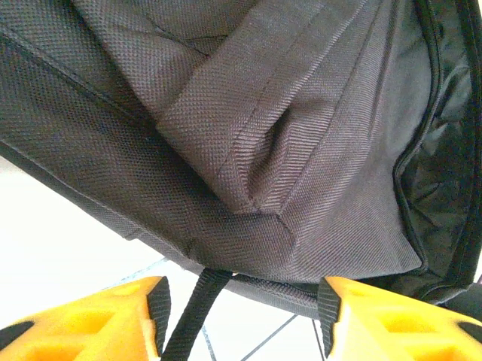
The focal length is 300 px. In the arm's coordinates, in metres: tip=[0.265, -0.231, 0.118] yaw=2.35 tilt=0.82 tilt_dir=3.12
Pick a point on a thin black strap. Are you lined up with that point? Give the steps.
Thin black strap: at (212, 281)
Spot straight below the gripper: (223, 283)
Error right in the image ≈ -0.004 m
Error up in the image ≈ 0.001 m
Image right, in the arm's axes = (cos(yaw), sin(yaw)) = (cos(2.35), sin(2.35)) = (-0.703, 0.711)
Image up, in the arm's axes = (-sin(yaw), cos(yaw)) = (-0.711, -0.703)
Move = error right × image right + error up × image up = -0.004 × (-0.703, 0.711) + 0.001 × (-0.711, -0.703) = (0.002, -0.004) m
Goal = tip + move = (0.265, -0.231) + (0.002, -0.004) = (0.267, -0.235) m
Distance to move = √(0.002² + (-0.004)²) = 0.004 m
Lined up (within 0.02 m)? 0.004 < 0.02, so yes
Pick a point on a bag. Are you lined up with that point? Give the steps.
Bag: at (285, 144)
Spot straight below the gripper: (223, 283)
Error right in the image ≈ 0.021 m
Error up in the image ≈ 0.050 m
Image right, in the arm's axes = (cos(yaw), sin(yaw)) = (cos(2.35), sin(2.35)) = (-0.703, 0.711)
Image up, in the arm's axes = (-sin(yaw), cos(yaw)) = (-0.711, -0.703)
Move = error right × image right + error up × image up = 0.021 × (-0.703, 0.711) + 0.050 × (-0.711, -0.703) = (-0.050, -0.020) m
Goal = tip + move = (0.265, -0.231) + (-0.050, -0.020) = (0.215, -0.251) m
Distance to move = √((-0.050)² + (-0.020)²) = 0.054 m
Lined up (within 0.02 m)? 0.054 ≥ 0.02, so no
